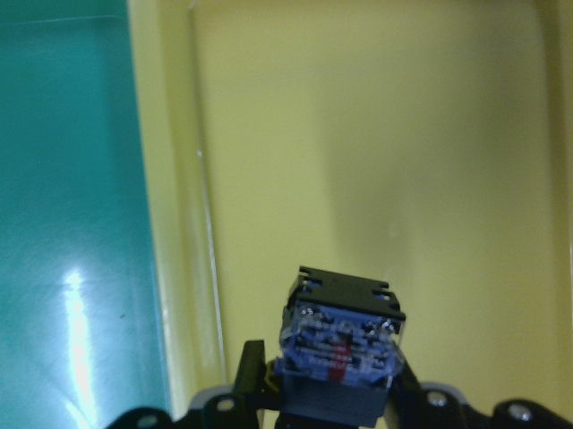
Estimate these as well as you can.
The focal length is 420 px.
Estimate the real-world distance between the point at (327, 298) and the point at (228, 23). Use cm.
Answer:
17.8 cm.
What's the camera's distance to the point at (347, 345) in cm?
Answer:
12.2 cm.
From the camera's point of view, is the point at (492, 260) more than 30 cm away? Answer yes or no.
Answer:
No.
